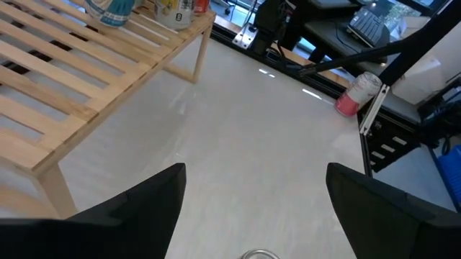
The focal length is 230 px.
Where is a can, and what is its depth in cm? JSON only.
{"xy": [173, 10], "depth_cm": 32.7}
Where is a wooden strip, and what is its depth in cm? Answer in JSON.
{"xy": [31, 62], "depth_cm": 22.4}
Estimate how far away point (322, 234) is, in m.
0.411
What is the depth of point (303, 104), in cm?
65.0
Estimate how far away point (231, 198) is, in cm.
39.6
